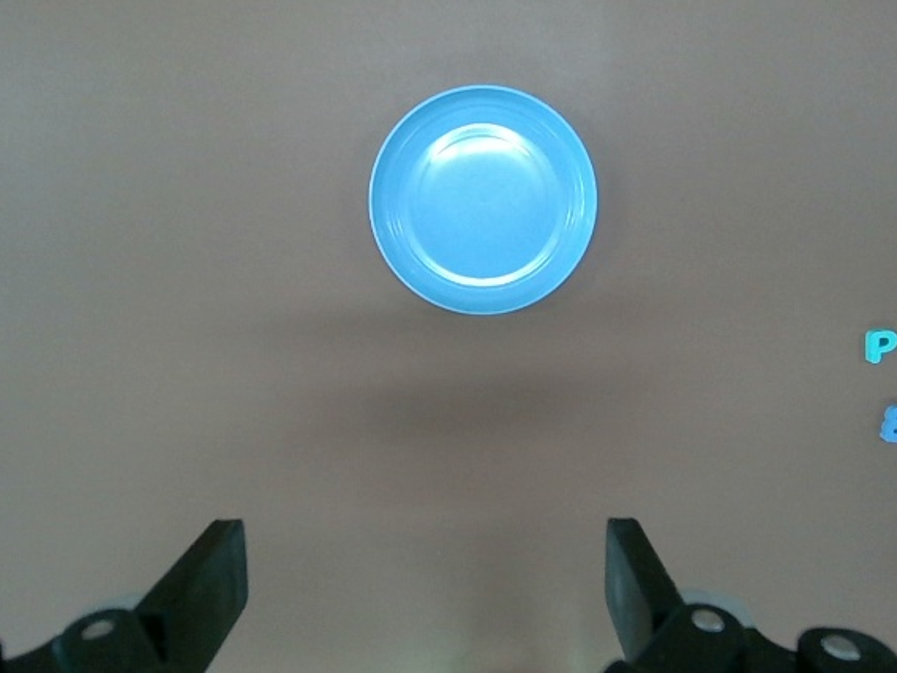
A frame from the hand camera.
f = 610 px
Operator: How much do I need to move up or down, in my own frame, to center the gripper on the blue plate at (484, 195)?
Robot: 12.2cm up in the tool frame.
Operator: Left or right: where is the blue plate relative to the jaws?
Robot: Right.
Operator: What's the distance from my viewpoint to the blue plate?
Robot: Maybe 54.3cm.
